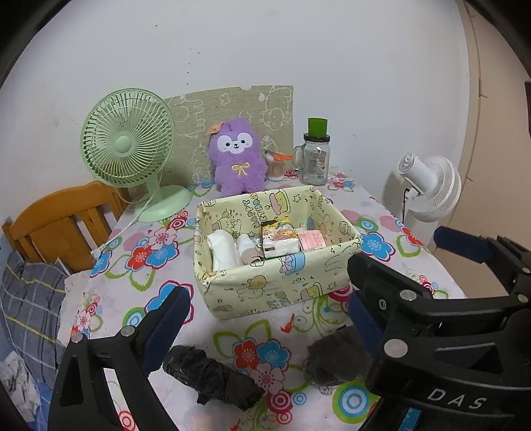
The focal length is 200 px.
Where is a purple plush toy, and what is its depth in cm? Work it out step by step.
Pixel: (235, 147)
Edges: (213, 163), (260, 151)
Apparent span = sqrt((260 - 213)**2 + (163 - 151)**2) = 49 px
Actual span ~ 12.6 cm
Distance = focal length * actual span / apparent span = 200 * 12.6 / 49 = 51.4 cm
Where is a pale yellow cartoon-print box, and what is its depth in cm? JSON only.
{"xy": [286, 280], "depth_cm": 21.9}
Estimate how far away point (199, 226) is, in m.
0.258
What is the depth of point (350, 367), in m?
0.162
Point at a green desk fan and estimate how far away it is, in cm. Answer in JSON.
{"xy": [128, 135], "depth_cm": 28.4}
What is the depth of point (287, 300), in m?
0.251
